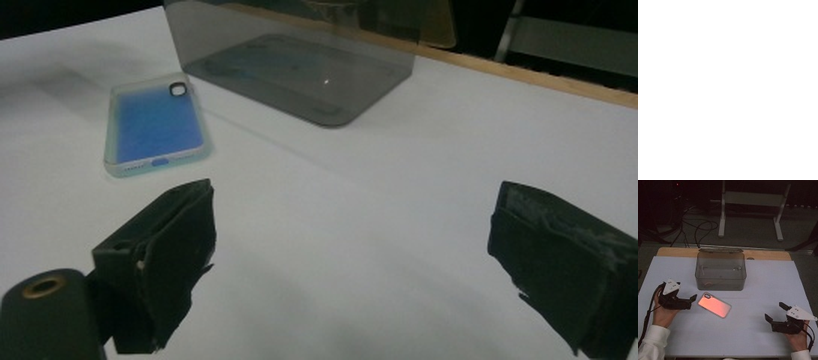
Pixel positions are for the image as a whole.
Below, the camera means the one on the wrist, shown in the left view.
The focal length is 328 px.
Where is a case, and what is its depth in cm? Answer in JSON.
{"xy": [154, 123], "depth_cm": 28.7}
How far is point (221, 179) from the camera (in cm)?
23.5
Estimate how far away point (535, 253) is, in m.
0.074
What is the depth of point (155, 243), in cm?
6.5
